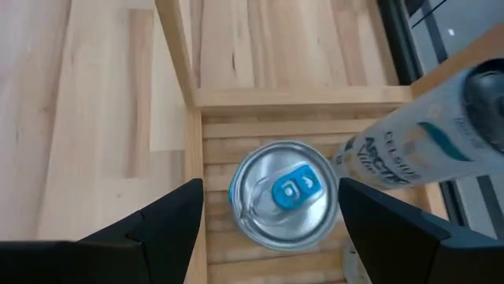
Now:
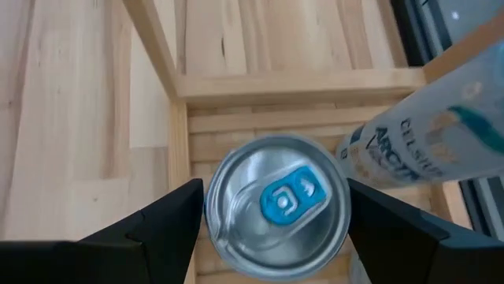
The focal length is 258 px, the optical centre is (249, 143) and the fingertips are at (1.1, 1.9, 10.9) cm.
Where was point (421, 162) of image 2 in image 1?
[401, 167]
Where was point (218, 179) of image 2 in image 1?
[239, 174]
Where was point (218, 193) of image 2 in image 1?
[239, 185]
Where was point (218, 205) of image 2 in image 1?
[240, 194]
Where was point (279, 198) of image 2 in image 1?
[286, 189]
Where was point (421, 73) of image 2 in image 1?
[409, 90]
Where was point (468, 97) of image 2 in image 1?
[433, 116]
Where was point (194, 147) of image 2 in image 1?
[206, 151]
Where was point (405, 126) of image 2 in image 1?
[388, 137]
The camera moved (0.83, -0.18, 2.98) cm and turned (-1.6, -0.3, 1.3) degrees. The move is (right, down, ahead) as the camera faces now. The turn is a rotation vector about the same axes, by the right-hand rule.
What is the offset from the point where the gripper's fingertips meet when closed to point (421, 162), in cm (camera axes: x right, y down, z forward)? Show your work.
Match in image 1: (401, 167)
Lens distortion: small
Without the rotation = (401, 167) rotated by (1.6, 0.3, -1.3) degrees = (403, 156)
Parallax in x = 403 - 421 = -18 px
Pixels from centre = 403 - 249 = 154 px
Depth = (focal length * move right - pixels from centre * move ahead) / parallax = (258 * 0.83 - 154 * 2.98) / (-18) = (214.14 - 458.92) / (-18) = -244.78 / (-18) = 13.6 cm
Right of the camera = (x - centre x) * depth / focal length = (421 - 249) * 13.6 / 258 = 9.1 cm
Down from the camera = (y - centre y) * depth / focal length = (162 - 143) * 13.6 / 258 = 1.0 cm
Offset = (right, down, depth) - fingertips = (9.1, 1.0, 13.6) - (1.1, 1.9, 10.9) = (8.0, -0.9, 2.7) cm
Between the fingers? no
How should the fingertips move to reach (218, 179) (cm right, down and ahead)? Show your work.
Match in image 1: (239, 174)
Lens distortion: small
Without the rotation = (239, 174) rotated by (1.6, 0.3, -1.3) degrees = (241, 167)
Parallax in x = 241 - 218 = 23 px
Pixels from centre = 241 - 249 = -8 px
Depth = (focal length * move right - pixels from centre * move ahead) / parallax = (258 * 0.83 - (-8) * 2.98) / 23 = (214.14 - (-23.84)) / 23 = 237.98 / 23 = 10.3 cm
Right of the camera = (x - centre x) * depth / focal length = (218 - 249) * 10.3 / 258 = -1.2 cm
Down from the camera = (y - centre y) * depth / focal length = (179 - 143) * 10.3 / 258 = 1.4 cm
Offset = (right, down, depth) - fingertips = (-1.2, 1.4, 10.3) - (1.1, 1.9, 10.9) = (-2.3, -0.5, -0.6) cm
Between the fingers? maybe
